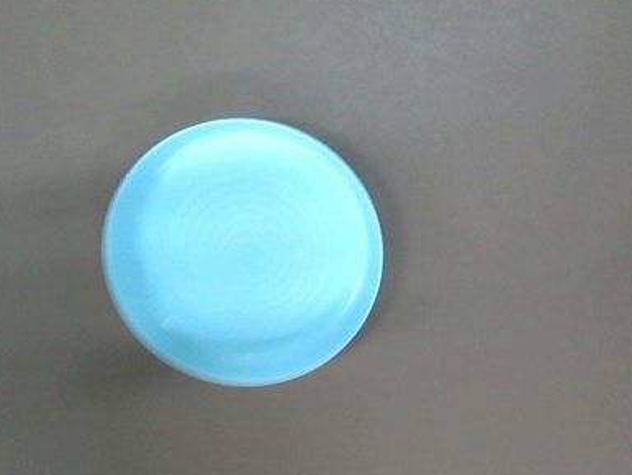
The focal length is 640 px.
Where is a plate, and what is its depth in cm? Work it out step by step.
Position in the image: (241, 233)
Opposite edges: (103, 252), (382, 252)
Apparent size = 382 − 103 = 279 px
Physical size ≈ 18.8 cm
Distance = focal length × physical size ÷ apparent size = 640 × 18.8 ÷ 279 = 43.1 cm
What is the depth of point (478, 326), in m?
0.487
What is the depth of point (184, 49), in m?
0.399
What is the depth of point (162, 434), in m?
0.475
